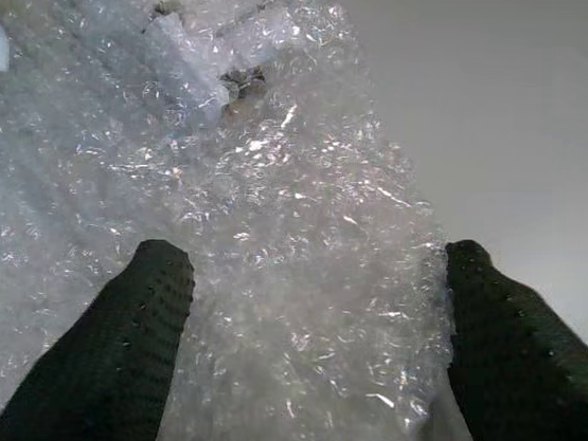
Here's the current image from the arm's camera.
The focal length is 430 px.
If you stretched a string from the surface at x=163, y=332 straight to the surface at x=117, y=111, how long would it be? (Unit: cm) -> around 7.5 centimeters
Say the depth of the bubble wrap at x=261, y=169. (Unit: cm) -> around 11.2 centimeters
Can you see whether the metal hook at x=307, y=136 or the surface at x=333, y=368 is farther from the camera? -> I can't find the metal hook in this picture.
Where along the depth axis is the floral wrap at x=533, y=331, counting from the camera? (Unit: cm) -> I can't see the floral wrap here.
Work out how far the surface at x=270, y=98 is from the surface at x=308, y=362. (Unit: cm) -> around 7.3 centimeters
